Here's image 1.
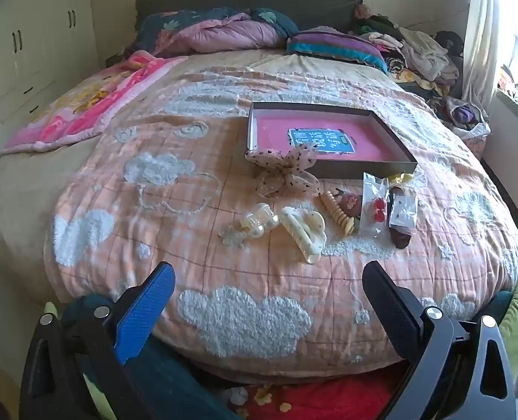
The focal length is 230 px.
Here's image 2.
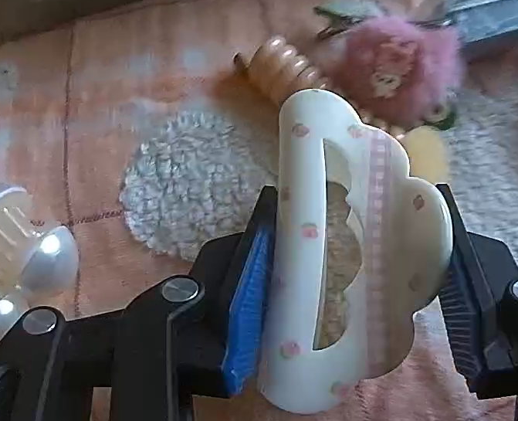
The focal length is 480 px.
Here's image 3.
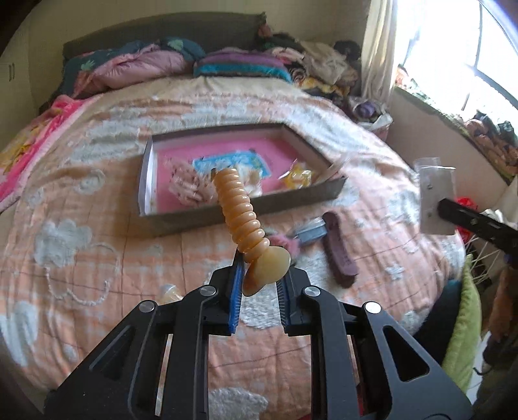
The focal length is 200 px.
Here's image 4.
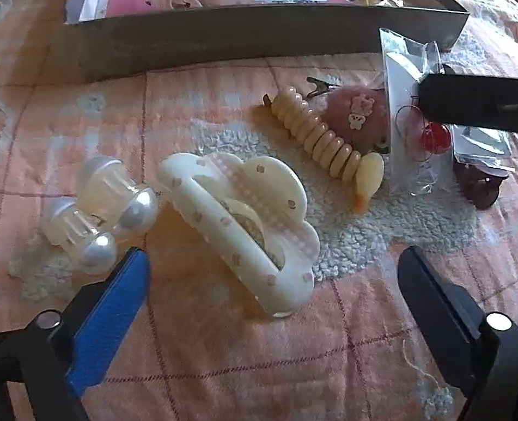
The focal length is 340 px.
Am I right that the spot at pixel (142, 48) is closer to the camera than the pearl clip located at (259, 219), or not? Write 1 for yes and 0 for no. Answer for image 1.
0
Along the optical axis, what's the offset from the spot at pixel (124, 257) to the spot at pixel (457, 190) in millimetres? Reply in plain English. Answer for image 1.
Relative to the camera, the spot at pixel (457, 190) is deeper than the spot at pixel (124, 257) by 81 mm.
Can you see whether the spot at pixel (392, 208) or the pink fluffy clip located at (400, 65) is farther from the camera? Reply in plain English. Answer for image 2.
Of the spot at pixel (392, 208) and the pink fluffy clip located at (400, 65), the one farther from the camera is the pink fluffy clip located at (400, 65).
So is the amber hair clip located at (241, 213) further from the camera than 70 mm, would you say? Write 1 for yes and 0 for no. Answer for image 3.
1
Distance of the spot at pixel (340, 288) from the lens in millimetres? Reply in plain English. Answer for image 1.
The depth at the spot at pixel (340, 288) is 248 mm.
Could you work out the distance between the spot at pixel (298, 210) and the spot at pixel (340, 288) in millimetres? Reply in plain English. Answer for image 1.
Measured point to point, the spot at pixel (298, 210) and the spot at pixel (340, 288) are 114 mm apart.
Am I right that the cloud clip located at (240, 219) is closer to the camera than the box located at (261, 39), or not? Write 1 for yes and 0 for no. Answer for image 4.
1
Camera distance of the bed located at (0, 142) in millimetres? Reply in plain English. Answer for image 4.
The bed located at (0, 142) has a depth from the camera of 142 mm.
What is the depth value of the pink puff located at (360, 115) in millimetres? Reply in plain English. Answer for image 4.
Along the camera's viewing axis, the pink puff located at (360, 115) is 160 mm out.
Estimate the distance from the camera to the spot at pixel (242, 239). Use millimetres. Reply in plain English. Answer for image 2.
The picture puts the spot at pixel (242, 239) at a depth of 101 mm.
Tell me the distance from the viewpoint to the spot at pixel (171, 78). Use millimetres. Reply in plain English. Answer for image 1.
The depth of the spot at pixel (171, 78) is 781 mm.
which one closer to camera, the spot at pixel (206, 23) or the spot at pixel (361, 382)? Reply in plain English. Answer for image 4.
In the comparison between the spot at pixel (206, 23) and the spot at pixel (361, 382), the closer to the camera is the spot at pixel (361, 382).
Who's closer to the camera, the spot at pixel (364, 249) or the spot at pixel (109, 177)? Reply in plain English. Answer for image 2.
In the comparison between the spot at pixel (364, 249) and the spot at pixel (109, 177), the closer to the camera is the spot at pixel (364, 249).
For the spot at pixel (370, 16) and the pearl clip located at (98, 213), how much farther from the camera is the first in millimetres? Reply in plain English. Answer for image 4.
How much farther the spot at pixel (370, 16) is than the pearl clip located at (98, 213) from the camera: 70 mm.
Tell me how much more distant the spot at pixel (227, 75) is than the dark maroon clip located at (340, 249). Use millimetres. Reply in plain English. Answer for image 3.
The spot at pixel (227, 75) is farther from the camera than the dark maroon clip located at (340, 249) by 757 mm.
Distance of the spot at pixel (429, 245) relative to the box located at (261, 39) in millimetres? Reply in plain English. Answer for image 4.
The real-world distance between the box located at (261, 39) and the spot at pixel (429, 245) is approximately 150 mm.
